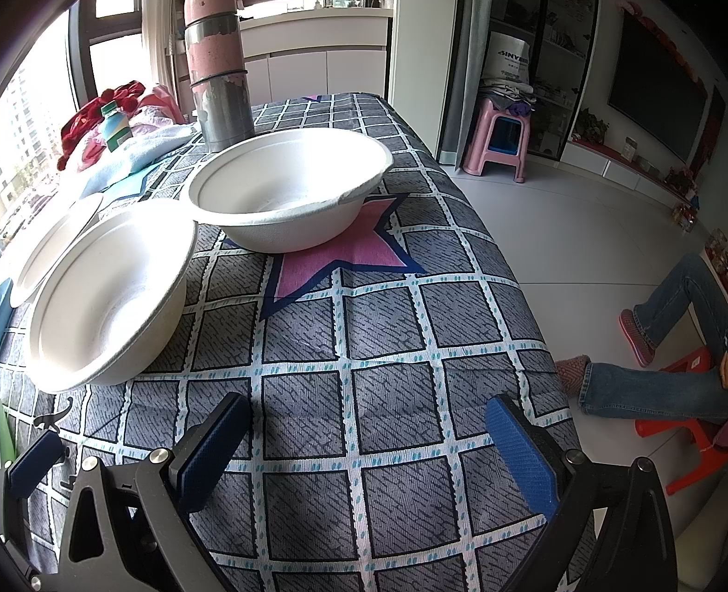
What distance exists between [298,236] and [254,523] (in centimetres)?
12.3

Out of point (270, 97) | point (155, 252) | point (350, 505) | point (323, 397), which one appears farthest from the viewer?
point (270, 97)

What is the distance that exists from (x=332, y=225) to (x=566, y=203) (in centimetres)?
178.4

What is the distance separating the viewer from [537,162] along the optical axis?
5.490ft

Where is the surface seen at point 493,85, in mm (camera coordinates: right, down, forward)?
(640, -1072, 1046)

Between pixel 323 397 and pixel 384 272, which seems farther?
pixel 384 272

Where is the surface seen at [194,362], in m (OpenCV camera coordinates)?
(-0.077, 0.029, 0.111)

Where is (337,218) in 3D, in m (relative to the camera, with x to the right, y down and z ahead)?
(-0.012, -0.037, 0.132)

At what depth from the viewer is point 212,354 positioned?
4.48 inches

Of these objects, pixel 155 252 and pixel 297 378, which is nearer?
pixel 297 378

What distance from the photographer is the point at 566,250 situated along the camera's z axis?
1057 millimetres

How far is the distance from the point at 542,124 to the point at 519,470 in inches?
88.49

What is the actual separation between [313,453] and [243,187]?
0.546ft

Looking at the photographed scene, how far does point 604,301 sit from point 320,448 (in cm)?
128.2

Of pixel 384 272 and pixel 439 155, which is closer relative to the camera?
pixel 384 272

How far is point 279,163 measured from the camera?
7.31 inches

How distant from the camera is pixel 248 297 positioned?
0.13m

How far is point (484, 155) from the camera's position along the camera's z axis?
1.28m

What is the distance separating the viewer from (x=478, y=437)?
0.09 metres

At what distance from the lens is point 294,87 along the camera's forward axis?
3.524ft

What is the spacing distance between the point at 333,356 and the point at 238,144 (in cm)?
16.5

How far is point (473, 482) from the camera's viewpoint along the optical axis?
0.265 ft

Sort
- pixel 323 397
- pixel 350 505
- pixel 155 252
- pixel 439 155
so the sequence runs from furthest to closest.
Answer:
pixel 439 155 → pixel 155 252 → pixel 323 397 → pixel 350 505
